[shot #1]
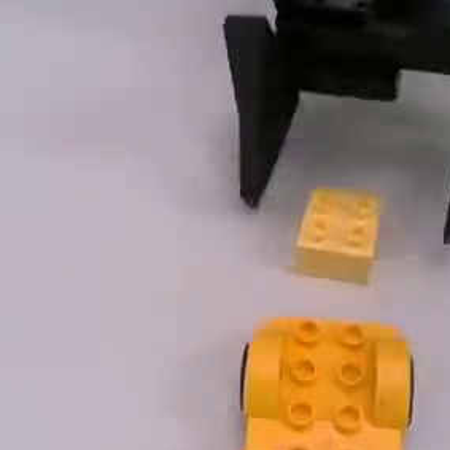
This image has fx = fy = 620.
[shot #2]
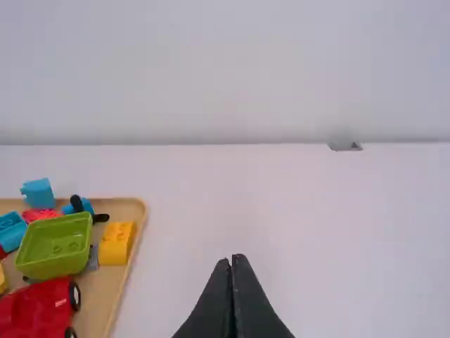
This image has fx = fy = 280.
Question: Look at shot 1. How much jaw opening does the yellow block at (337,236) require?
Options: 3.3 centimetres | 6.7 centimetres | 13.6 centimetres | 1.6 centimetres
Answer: 3.3 centimetres

